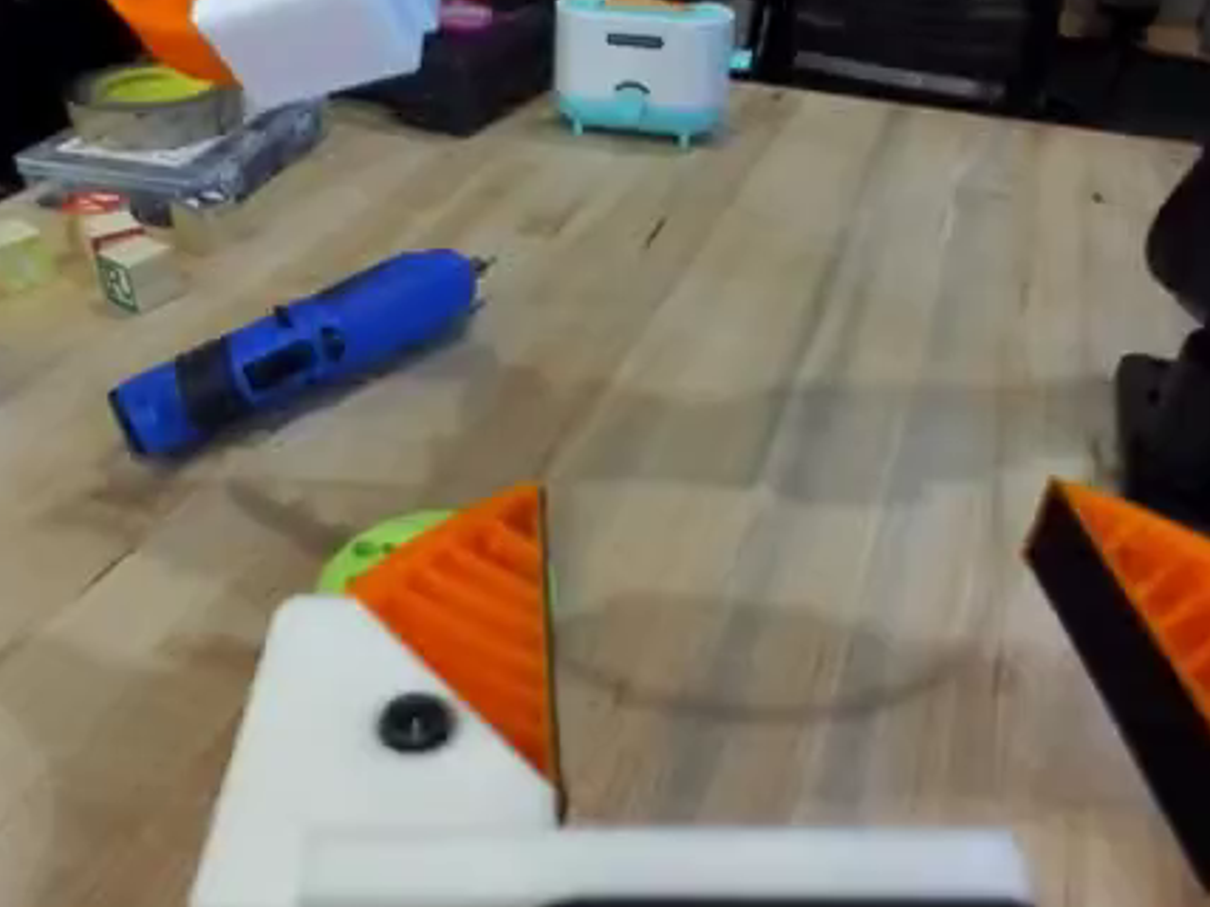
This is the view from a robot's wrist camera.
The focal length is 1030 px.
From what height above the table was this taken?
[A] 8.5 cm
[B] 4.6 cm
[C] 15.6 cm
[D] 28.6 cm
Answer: D
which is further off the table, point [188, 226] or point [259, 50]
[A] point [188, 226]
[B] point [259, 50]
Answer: B
